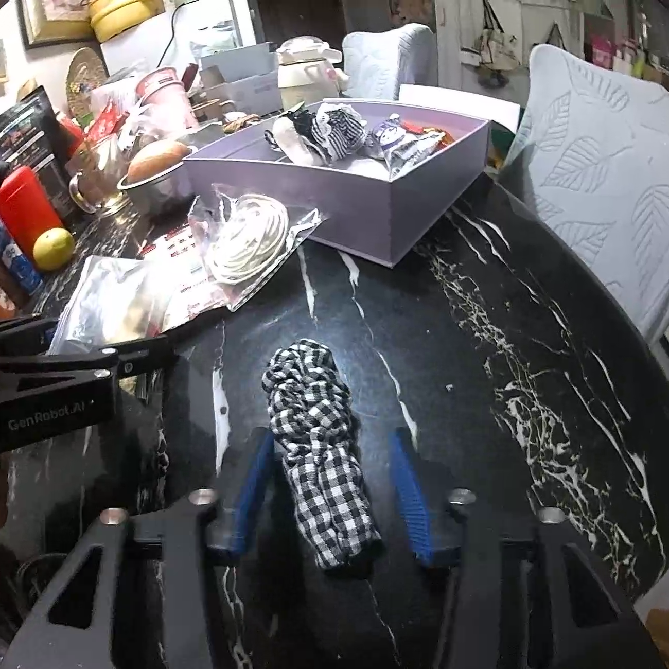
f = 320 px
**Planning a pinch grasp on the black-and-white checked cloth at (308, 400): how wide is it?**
~2.7 centimetres

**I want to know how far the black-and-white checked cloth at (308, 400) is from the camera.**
~12.6 centimetres

